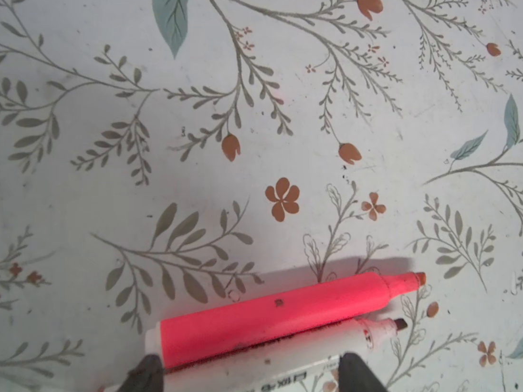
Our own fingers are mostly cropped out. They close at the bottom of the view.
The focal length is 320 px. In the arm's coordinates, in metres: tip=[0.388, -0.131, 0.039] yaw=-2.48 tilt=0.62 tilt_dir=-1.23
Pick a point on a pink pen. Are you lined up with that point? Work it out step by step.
Pink pen: at (191, 338)
Spot straight below the gripper: (236, 344)
Error right in the picture ≈ -0.017 m
Error up in the picture ≈ 0.003 m
Picture right, in the arm's axes = (cos(yaw), sin(yaw)) = (cos(-2.48), sin(-2.48)) = (-0.789, -0.614)
Picture up, in the arm's axes = (-sin(yaw), cos(yaw)) = (0.614, -0.789)
Move = error right · picture right + error up · picture up = -0.017 · (-0.789, -0.614) + 0.003 · (0.614, -0.789) = (0.015, 0.008) m
New position = tip + move = (0.388, -0.131) + (0.015, 0.008) = (0.403, -0.123) m
Distance to move = √(0.015² + 0.008²) = 0.017 m
Lined up (within 0.02 m)? 0.017 < 0.02, so yes
